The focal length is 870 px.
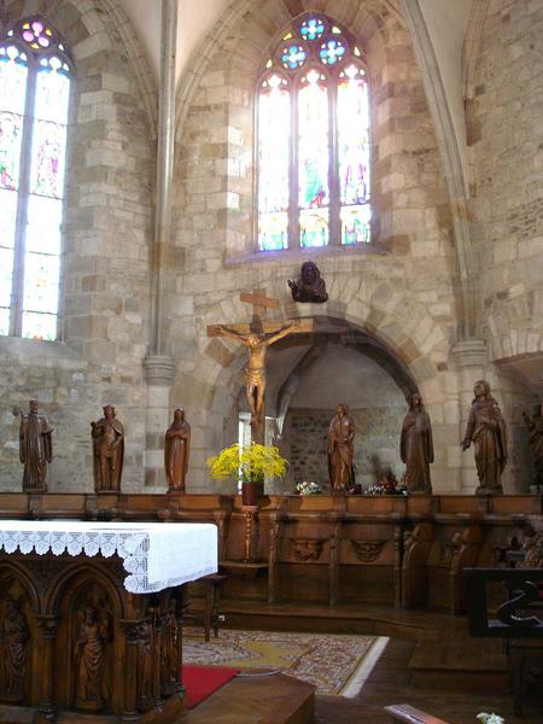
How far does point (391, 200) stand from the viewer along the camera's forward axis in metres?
13.4

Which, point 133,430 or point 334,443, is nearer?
point 334,443

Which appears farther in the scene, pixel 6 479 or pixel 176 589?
pixel 6 479

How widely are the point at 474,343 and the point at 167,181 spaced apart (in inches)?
213

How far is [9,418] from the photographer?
12664mm

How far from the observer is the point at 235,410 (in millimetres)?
15547

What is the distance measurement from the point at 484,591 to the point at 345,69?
1328 cm

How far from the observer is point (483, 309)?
41.1 feet

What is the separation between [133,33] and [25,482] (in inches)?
300

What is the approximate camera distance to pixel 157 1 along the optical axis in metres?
13.7

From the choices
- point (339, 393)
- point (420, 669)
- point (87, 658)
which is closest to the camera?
point (87, 658)

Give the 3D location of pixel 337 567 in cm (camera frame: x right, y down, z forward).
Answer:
(72, 225, 952)

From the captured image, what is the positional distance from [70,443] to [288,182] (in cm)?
559

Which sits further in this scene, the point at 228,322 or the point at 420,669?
the point at 228,322

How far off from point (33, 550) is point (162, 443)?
8.87m

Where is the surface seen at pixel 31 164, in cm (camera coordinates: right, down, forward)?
(-388, -319, 1409)

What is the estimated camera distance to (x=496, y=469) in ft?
32.5

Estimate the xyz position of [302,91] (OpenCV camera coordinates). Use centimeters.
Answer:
(52, -459, 1475)

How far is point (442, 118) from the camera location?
41.6 ft

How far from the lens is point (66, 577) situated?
182 inches

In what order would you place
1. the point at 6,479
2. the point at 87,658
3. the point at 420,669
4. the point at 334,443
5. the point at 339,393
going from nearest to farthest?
the point at 87,658
the point at 420,669
the point at 334,443
the point at 6,479
the point at 339,393

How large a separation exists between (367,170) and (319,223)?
1.15 m

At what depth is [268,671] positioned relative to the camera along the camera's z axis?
569 cm
